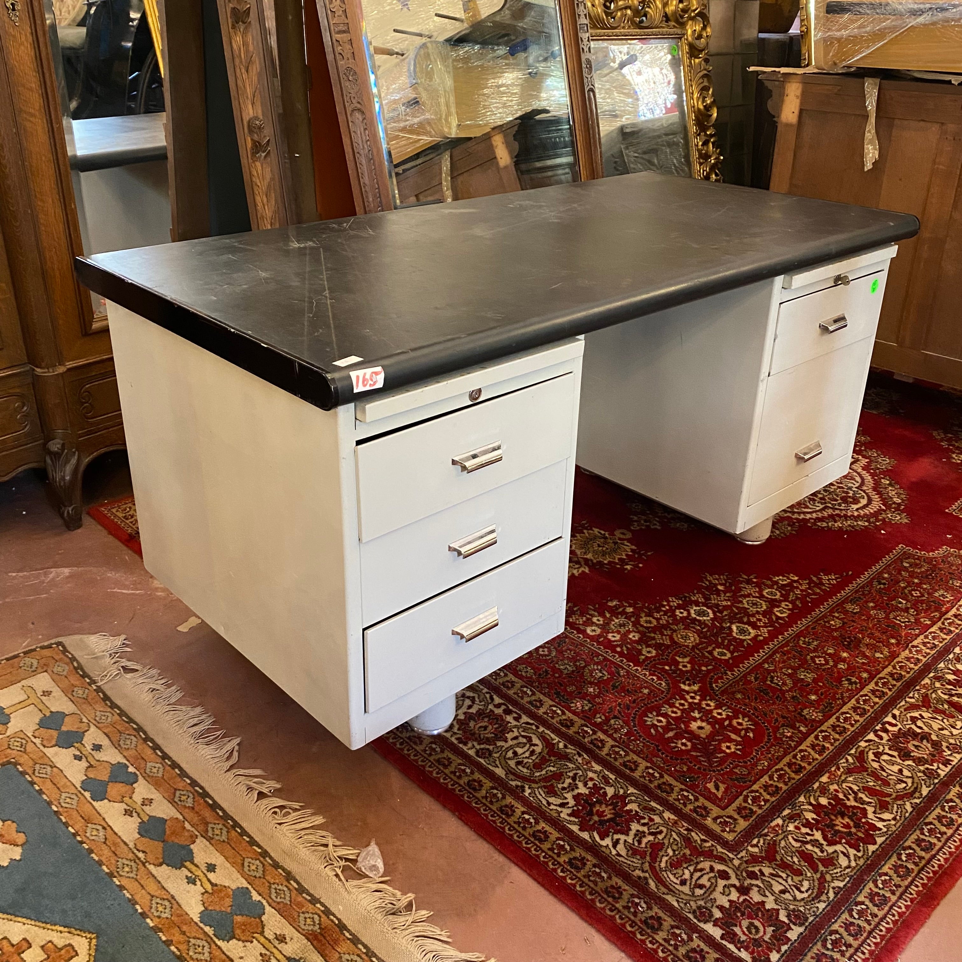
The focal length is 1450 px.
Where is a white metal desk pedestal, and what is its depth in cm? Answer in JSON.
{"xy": [355, 519], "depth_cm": 209.4}
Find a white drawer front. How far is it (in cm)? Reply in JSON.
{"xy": [434, 445], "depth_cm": 214.5}
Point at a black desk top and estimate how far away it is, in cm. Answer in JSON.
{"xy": [474, 272], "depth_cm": 239.2}
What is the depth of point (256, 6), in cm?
284.4
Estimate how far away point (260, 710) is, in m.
2.532
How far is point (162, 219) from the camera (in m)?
3.060
